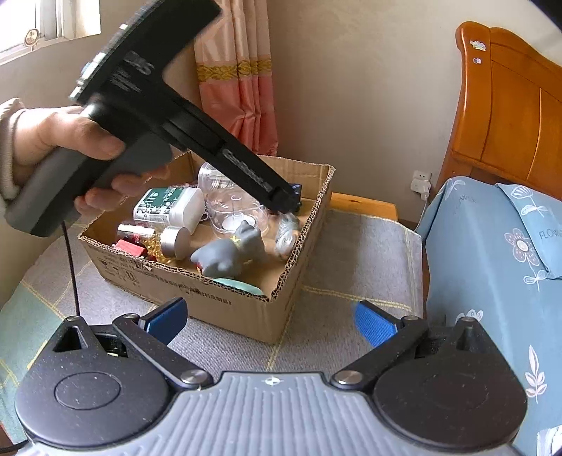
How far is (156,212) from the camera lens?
1.000 ft

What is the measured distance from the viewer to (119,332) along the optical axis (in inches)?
2.92

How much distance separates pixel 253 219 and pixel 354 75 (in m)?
0.842

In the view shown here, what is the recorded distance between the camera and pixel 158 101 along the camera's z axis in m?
0.104

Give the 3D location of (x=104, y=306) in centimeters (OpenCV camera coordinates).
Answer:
(-20.6, 8.1, 26.8)

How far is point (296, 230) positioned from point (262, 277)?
0.070 metres

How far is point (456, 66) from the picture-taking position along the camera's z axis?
624 millimetres

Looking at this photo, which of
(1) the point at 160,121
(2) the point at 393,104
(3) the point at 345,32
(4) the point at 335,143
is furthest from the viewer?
(4) the point at 335,143

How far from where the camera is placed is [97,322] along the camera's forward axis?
25.1cm

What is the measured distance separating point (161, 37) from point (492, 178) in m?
1.046

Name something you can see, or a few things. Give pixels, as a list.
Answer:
- window (48, 21)

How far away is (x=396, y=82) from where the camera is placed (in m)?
0.775

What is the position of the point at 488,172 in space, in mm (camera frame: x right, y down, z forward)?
(775, -244, 674)

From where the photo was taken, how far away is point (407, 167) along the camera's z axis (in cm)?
98.5

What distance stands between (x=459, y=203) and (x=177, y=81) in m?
0.940

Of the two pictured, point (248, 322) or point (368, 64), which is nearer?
point (248, 322)

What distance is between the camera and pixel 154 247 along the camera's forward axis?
0.274 meters

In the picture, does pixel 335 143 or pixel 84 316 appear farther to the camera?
pixel 335 143
